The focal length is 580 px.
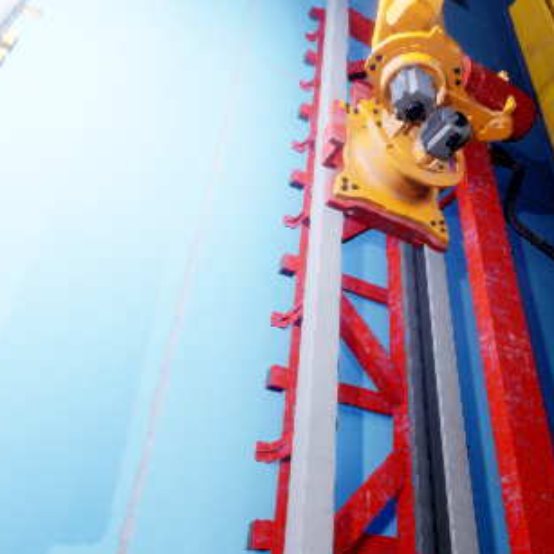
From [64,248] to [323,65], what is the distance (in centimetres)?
214

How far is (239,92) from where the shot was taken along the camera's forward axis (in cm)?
377

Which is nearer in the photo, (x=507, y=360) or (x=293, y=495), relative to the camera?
(x=293, y=495)

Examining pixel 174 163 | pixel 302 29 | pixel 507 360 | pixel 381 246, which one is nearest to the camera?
pixel 507 360

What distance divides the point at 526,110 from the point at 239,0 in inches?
96.8

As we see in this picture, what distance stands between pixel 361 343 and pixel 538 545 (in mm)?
1170

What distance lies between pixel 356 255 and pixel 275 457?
1348mm

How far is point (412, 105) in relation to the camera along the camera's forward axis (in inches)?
101

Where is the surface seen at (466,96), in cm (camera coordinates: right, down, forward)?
(97, -93, 277)

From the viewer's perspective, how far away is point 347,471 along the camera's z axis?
2.81 meters

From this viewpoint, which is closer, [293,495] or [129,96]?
[293,495]

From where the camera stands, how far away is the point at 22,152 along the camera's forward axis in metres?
2.87

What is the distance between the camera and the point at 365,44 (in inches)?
186

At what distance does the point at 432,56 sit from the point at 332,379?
1568mm

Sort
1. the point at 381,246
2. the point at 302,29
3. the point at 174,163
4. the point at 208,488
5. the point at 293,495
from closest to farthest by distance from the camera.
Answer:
1. the point at 293,495
2. the point at 208,488
3. the point at 174,163
4. the point at 381,246
5. the point at 302,29

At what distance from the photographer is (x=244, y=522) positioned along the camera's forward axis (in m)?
2.51

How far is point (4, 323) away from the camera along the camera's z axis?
2490 millimetres

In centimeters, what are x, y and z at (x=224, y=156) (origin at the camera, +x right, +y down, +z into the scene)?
(-29, -72, 344)

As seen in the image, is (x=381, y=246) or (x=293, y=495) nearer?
(x=293, y=495)

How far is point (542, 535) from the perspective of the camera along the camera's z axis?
7.67 feet

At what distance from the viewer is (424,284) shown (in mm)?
3291

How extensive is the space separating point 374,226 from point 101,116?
1.56 metres

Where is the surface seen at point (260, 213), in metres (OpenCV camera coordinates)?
(-0.07, -0.37, 3.34)
